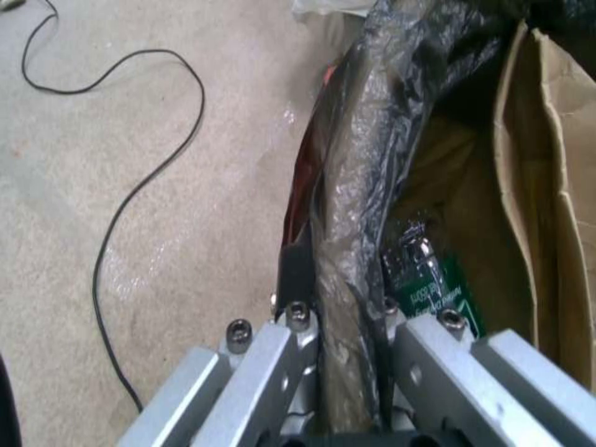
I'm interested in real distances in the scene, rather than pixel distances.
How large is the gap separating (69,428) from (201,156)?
43.0cm

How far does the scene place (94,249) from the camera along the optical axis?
1.884ft

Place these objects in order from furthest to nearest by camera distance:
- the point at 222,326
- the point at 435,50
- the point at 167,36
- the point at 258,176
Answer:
the point at 167,36
the point at 258,176
the point at 222,326
the point at 435,50

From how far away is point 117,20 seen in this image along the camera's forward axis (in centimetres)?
99.9

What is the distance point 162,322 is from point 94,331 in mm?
114

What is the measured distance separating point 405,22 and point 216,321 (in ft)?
1.47

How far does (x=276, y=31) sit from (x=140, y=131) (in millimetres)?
463

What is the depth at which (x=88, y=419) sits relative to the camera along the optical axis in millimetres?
437

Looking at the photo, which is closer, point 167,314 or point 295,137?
point 167,314

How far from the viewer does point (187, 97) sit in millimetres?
781

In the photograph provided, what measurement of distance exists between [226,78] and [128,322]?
533 mm

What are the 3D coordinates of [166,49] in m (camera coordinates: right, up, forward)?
(-0.388, 0.396, 0.899)

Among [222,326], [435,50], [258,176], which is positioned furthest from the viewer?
[258,176]

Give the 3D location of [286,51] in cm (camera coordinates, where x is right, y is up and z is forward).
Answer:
(-2.8, 37.8, 87.0)

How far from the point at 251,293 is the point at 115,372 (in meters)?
0.23

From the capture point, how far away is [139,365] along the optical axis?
18.47 inches

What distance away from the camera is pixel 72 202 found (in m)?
0.63

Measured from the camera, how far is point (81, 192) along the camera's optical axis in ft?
2.11

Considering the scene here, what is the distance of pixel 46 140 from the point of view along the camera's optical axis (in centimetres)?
72.9

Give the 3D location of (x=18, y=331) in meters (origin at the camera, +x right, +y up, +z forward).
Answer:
(-0.467, -0.133, 0.506)

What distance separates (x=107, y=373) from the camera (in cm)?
46.6

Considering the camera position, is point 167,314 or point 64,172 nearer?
point 167,314

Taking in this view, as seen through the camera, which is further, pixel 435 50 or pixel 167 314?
pixel 167 314
